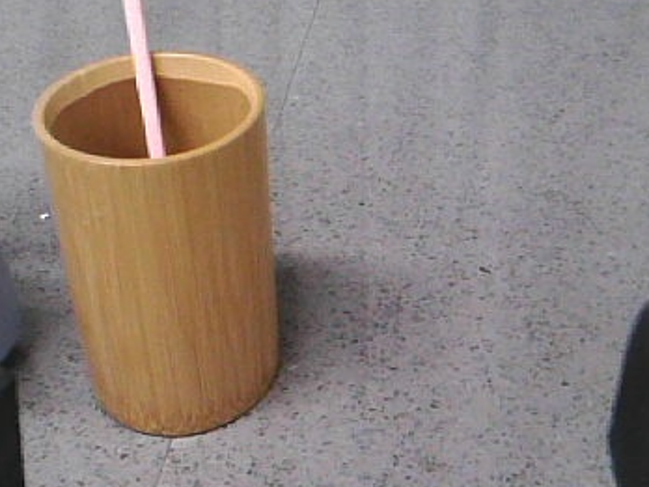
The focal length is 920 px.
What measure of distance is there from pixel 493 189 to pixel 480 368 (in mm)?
132

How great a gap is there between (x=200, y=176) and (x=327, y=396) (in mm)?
128

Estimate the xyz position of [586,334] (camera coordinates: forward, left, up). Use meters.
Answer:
(0.410, -0.114, -0.039)

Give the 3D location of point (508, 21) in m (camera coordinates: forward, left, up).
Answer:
(0.657, -0.132, 0.160)

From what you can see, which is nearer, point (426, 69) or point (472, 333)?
point (472, 333)

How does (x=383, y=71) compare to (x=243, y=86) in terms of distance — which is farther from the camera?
(x=383, y=71)

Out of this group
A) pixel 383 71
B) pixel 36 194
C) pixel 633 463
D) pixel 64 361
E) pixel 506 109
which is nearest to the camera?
pixel 633 463

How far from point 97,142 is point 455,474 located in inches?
7.28

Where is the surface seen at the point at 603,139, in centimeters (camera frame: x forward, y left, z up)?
(53.3, -16.0, 6.0)

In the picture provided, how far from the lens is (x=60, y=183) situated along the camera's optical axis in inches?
12.10

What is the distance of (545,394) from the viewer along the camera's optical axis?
384 mm

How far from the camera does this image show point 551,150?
524 mm

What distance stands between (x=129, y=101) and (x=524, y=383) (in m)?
0.198

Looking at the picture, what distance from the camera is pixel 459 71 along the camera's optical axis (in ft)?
1.969

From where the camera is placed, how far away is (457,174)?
1.669ft

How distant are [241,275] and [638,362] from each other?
0.236 metres

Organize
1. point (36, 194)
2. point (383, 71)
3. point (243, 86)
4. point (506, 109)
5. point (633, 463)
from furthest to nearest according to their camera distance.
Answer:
point (383, 71) > point (506, 109) > point (36, 194) > point (243, 86) > point (633, 463)

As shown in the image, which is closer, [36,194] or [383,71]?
[36,194]

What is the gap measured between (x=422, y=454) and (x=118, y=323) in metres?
0.126

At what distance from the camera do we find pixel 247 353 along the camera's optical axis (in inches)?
14.23

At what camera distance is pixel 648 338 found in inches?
4.54

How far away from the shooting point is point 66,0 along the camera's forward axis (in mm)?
709

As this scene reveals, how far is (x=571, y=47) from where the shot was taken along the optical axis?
621 mm
